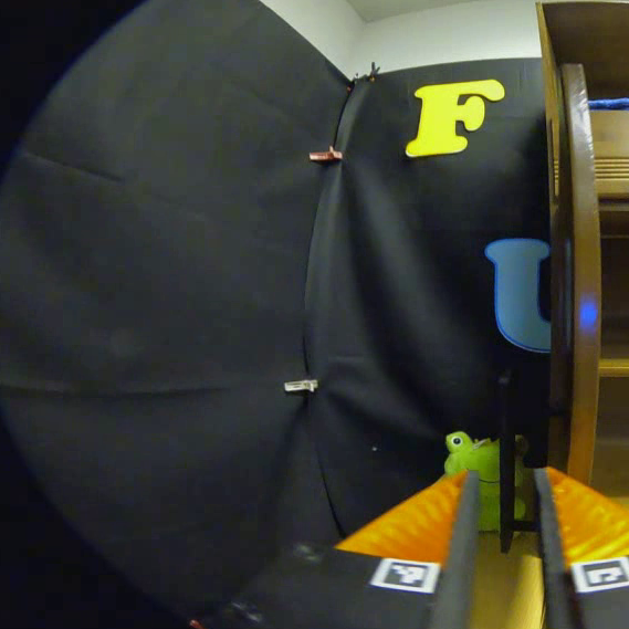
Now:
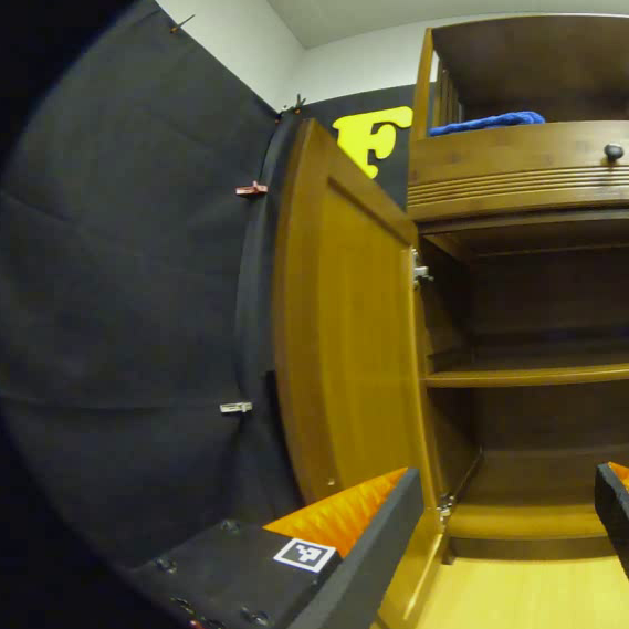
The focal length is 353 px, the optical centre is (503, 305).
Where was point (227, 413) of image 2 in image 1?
[291, 392]
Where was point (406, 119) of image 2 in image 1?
[496, 93]
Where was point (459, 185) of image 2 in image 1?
[611, 164]
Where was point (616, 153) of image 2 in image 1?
out of view
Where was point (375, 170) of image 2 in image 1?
[464, 142]
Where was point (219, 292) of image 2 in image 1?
[290, 263]
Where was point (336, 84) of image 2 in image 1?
[409, 55]
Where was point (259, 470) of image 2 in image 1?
[318, 452]
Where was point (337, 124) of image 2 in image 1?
[419, 93]
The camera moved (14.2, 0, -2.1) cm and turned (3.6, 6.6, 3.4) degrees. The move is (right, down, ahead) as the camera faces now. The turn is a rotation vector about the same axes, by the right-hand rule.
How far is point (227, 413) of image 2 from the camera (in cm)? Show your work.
In image 1: (291, 392)
Lens distortion: too large to triangulate
Estimated depth ≈ 70.5 cm
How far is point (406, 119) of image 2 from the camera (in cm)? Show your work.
In image 1: (496, 93)
Lens distortion: too large to triangulate
Estimated depth ≈ 97.5 cm
